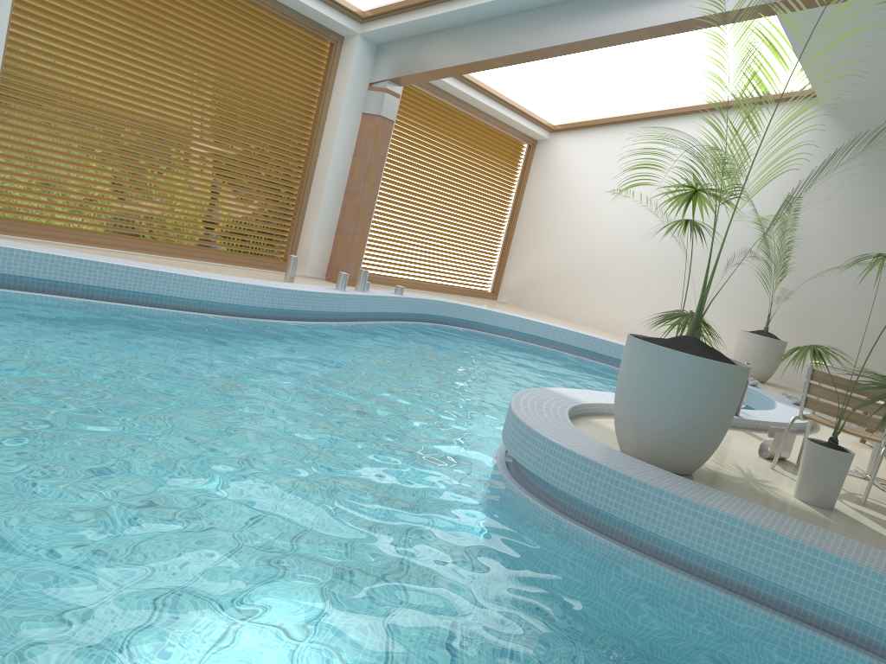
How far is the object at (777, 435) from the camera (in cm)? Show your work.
Opposite edges: (759, 445), (793, 445)
Physical span ≈ 22.9 cm
Span in pixels = 793 − 759 = 34 px
Focal length ≈ 770 px
Depth = focal length × physical span ÷ span in pixels = 770 × 22.9 ÷ 34 = 518.6 cm
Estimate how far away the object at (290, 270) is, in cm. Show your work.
Opposite edges: (294, 255), (288, 282)
Physical span ≈ 31.1 cm
Span in pixels = √((294 − 288)² + (282 − 255)²) = 28 px
Depth = focal length × physical span ÷ span in pixels = 770 × 31.1 ÷ 28 = 855.2 cm
